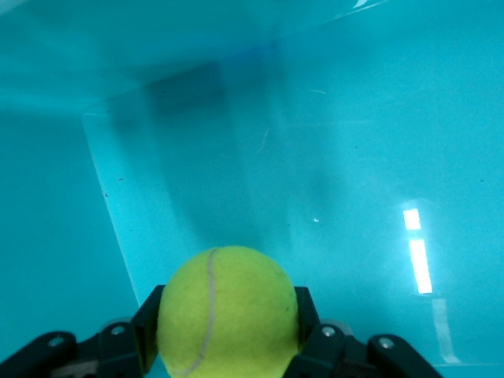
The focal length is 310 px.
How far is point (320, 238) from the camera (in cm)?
19.8
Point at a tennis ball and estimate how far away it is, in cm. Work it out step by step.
Pixel: (228, 318)
Edges: (159, 312), (297, 312)
Size in the image = 297 - 159 = 138 px
Actual size ≈ 5.9 cm
Distance from the camera = focal length * actual size / size in the image = 310 * 5.9 / 138 = 13.3 cm
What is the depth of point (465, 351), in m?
0.188
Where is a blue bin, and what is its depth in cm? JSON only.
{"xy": [323, 135], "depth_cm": 18.5}
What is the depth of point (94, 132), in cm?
22.4
